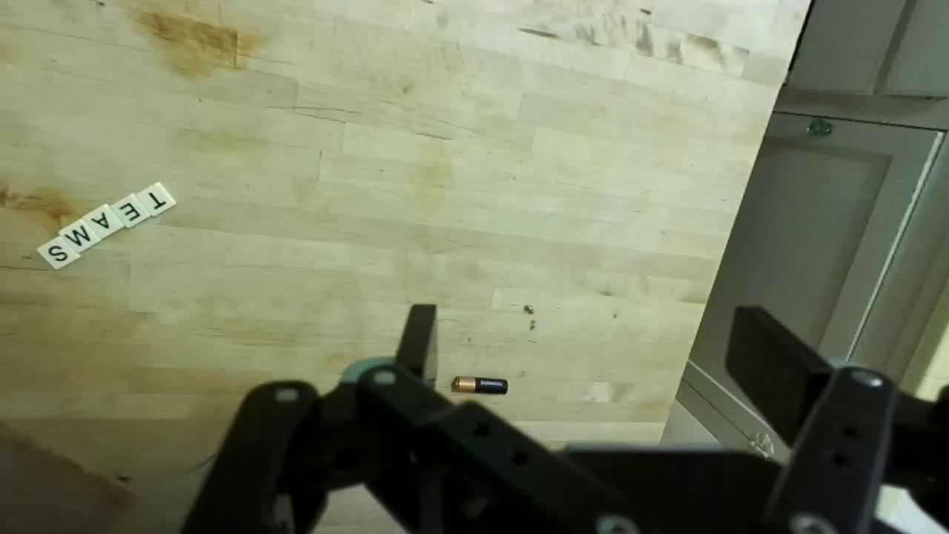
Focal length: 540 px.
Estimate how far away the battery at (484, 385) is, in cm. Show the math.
Physical size ≈ 5.3 cm
Opposite edges: (451, 383), (508, 387)
Size in the image = √((508 - 451)² + (387 - 383)²) = 57 px
Depth = focal length × physical size / size in the image = 540 × 5.3 / 57 = 50.2 cm
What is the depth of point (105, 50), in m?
0.348
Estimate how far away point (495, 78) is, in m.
0.417
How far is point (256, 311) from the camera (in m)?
0.432
